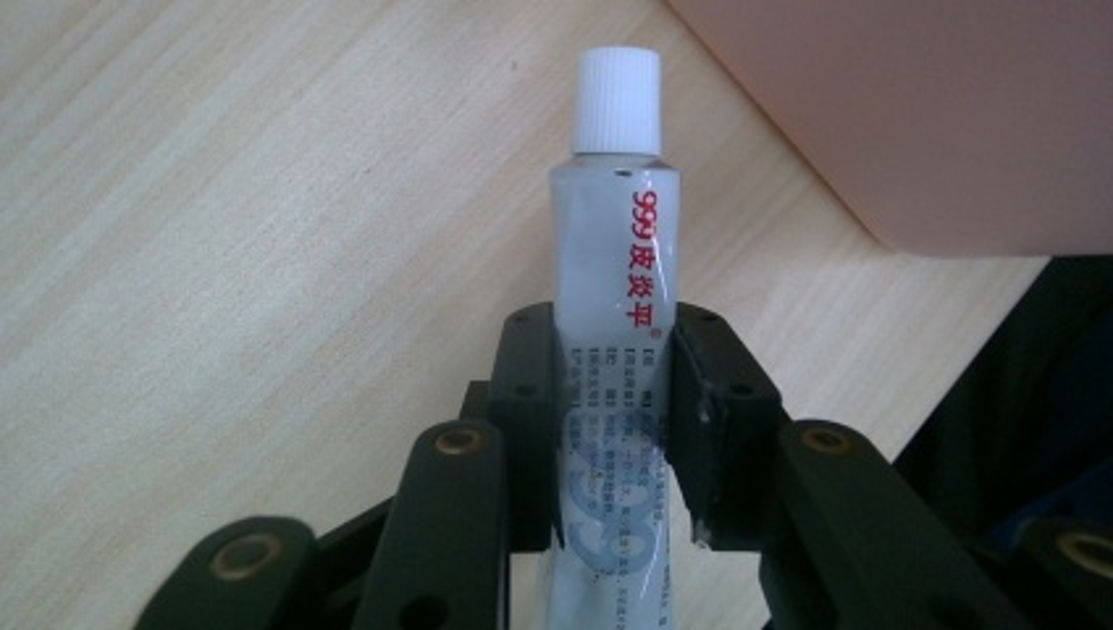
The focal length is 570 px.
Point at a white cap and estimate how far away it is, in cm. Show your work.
Pixel: (620, 72)
Edges: (616, 48), (616, 150)
Apparent size = 150 - 48 = 102 px
True size: about 1.5 cm
Depth = focal length * true size / apparent size = 570 * 1.5 / 102 = 8.4 cm
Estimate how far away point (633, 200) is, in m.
0.087
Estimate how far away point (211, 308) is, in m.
0.131
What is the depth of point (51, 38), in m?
0.120
